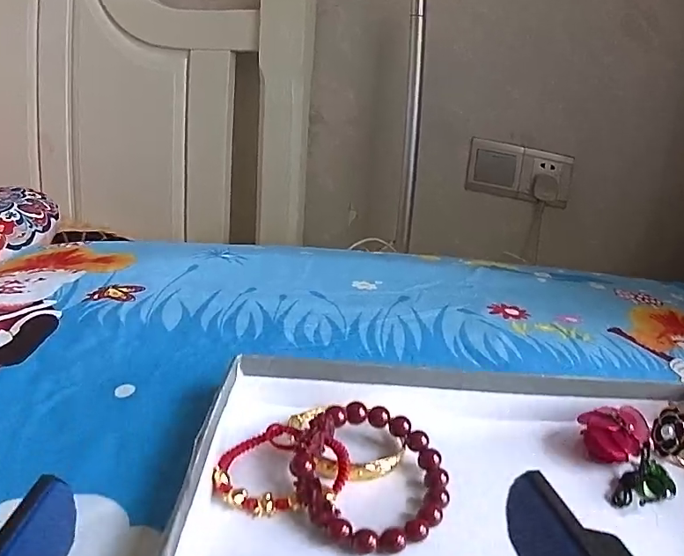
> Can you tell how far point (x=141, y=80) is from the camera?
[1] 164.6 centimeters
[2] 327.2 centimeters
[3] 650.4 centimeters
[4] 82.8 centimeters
4
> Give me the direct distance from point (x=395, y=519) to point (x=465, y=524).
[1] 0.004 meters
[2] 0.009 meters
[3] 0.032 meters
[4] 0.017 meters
3
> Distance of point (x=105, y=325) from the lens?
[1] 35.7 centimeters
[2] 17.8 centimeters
1
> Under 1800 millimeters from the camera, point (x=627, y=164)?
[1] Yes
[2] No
1
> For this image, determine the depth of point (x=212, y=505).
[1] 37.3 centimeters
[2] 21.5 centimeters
2
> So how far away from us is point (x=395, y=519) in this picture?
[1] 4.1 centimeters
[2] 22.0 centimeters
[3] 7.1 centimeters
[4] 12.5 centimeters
2
